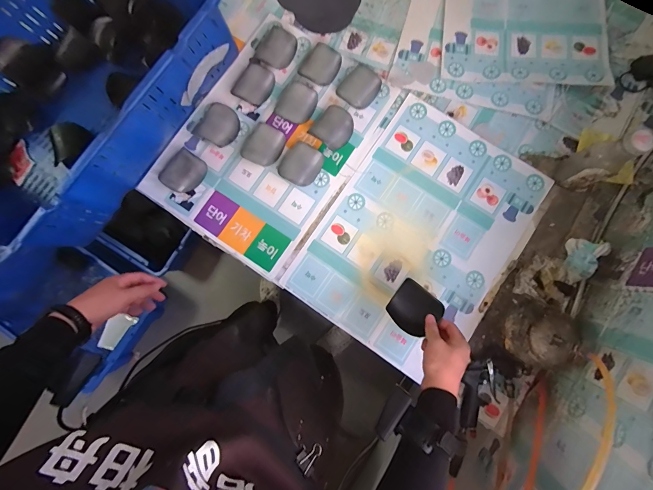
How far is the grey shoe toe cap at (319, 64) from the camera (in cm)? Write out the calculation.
Edges: (331, 47), (309, 81)
Actual size ≈ 9.5 cm
Size in the image = √((331 - 309)² + (81 - 47)²) = 40 px
Focal length ≈ 320 px
Distance = focal length × actual size / size in the image = 320 × 9.5 / 40 = 76.0 cm
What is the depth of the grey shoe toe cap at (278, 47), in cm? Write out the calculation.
Edges: (287, 30), (266, 65)
Actual size ≈ 9.8 cm
Size in the image = √((287 - 266)² + (65 - 30)²) = 41 px
Distance = focal length × actual size / size in the image = 320 × 9.8 / 41 = 76.5 cm
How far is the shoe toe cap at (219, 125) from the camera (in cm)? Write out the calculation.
Edges: (228, 106), (207, 142)
Actual size ≈ 9.7 cm
Size in the image = √((228 - 207)² + (142 - 106)²) = 42 px
Distance = focal length × actual size / size in the image = 320 × 9.7 / 42 = 73.9 cm
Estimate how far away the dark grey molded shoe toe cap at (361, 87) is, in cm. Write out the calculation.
Edges: (373, 69), (347, 104)
Actual size ≈ 10.0 cm
Size in the image = √((373 - 347)² + (104 - 69)²) = 44 px
Distance = focal length × actual size / size in the image = 320 × 10.0 / 44 = 72.7 cm
